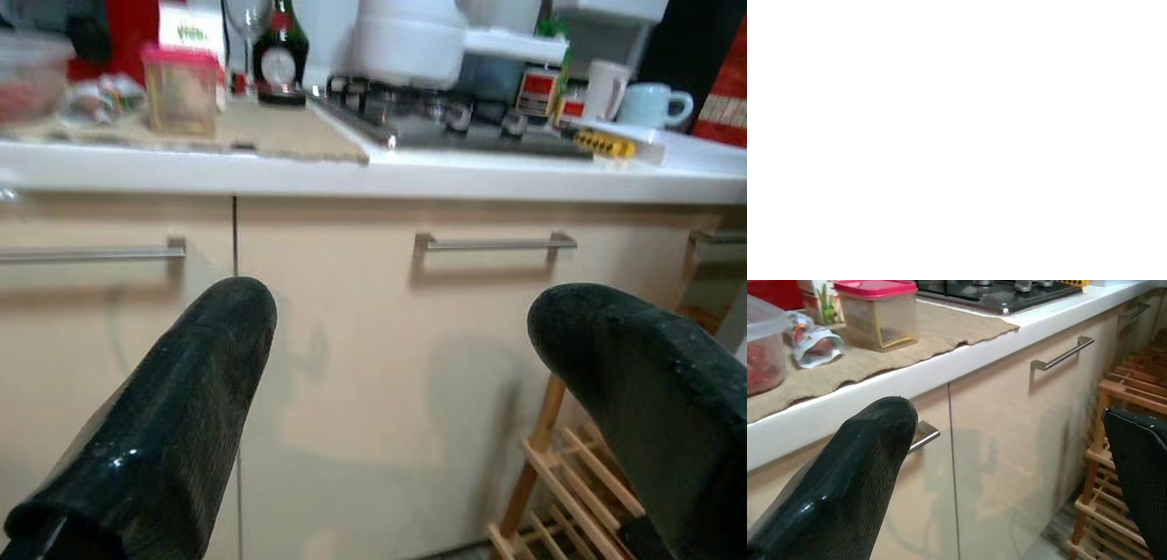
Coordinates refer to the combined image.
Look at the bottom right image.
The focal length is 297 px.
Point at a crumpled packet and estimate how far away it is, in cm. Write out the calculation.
Pixel: (812, 341)
Endpoints: (793, 341), (839, 337)
Span in pixels = sqrt((839 - 793)^2 + (341 - 337)^2) = 46 px
Real span ≈ 4.3 cm
Distance = focal length * real span / span in pixels = 297 * 4.3 / 46 = 27.8 cm
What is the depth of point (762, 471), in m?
0.23
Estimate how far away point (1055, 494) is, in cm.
88.0
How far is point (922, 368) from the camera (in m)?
0.31
